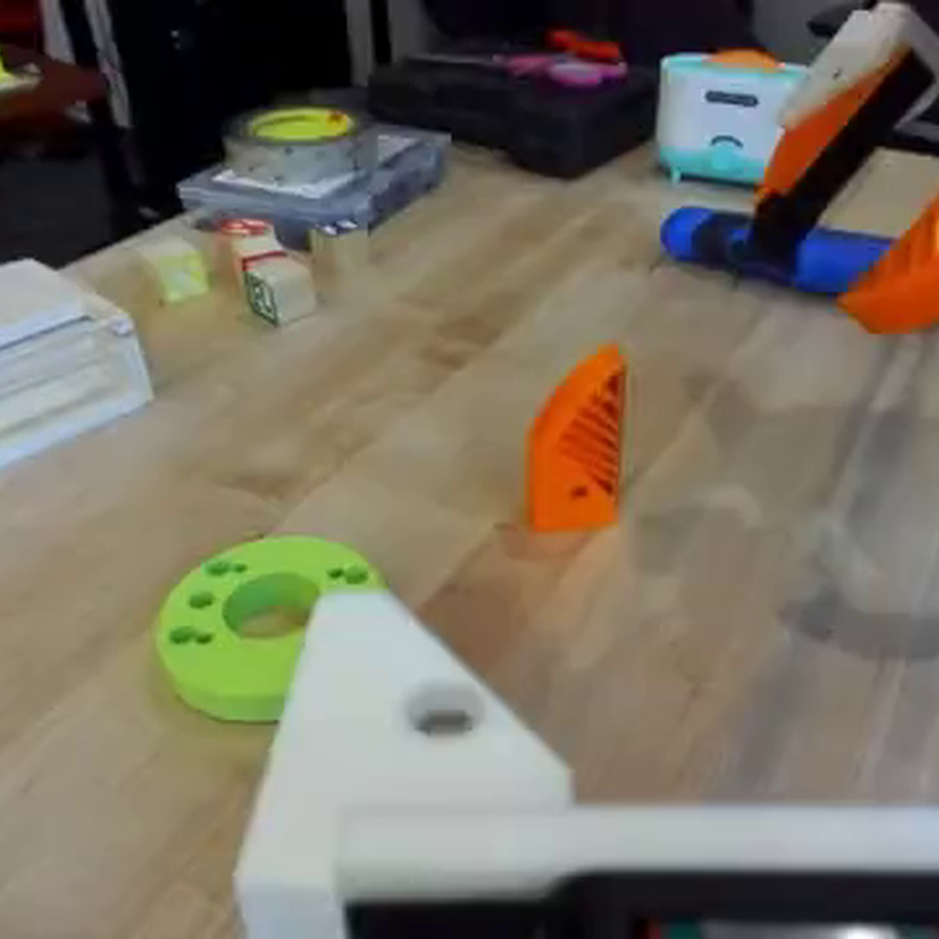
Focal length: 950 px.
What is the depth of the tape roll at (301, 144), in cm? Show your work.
Physical size ≈ 10.7 cm
Edges: (228, 151), (374, 139)
Apparent size = √((374 − 228)² + (151 − 139)²) = 146 px
Depth = focal length × physical size / apparent size = 950 × 10.7 / 146 = 69.6 cm
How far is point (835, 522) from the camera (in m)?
0.456
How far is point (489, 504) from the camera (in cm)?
46.1
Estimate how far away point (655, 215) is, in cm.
76.1
